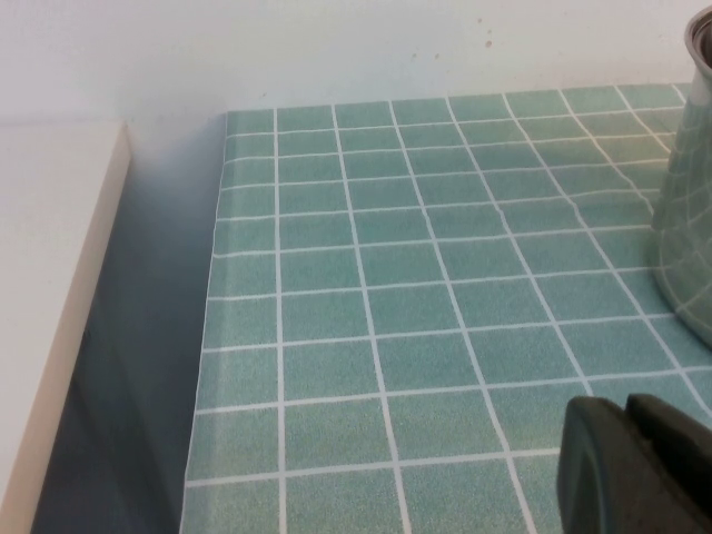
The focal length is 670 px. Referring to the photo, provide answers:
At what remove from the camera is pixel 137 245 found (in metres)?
0.658

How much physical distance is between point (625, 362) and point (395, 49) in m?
0.339

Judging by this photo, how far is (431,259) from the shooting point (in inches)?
16.41

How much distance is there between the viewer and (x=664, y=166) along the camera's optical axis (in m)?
0.499

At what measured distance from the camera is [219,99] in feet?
1.889

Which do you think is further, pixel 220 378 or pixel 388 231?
pixel 388 231

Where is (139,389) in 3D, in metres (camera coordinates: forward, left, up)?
(0.774, 0.243, -0.131)

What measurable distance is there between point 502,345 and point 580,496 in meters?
0.261

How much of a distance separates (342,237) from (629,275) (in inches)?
6.94

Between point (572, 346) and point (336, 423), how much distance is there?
0.133 meters

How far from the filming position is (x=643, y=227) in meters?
0.440

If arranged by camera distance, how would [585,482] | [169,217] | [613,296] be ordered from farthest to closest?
[169,217]
[613,296]
[585,482]

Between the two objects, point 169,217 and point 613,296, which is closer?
point 613,296

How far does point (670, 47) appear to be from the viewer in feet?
1.955

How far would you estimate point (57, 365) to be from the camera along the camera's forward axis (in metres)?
0.370

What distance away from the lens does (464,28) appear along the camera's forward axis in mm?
563

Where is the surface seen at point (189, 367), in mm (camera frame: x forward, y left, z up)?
(770, 186, -105)
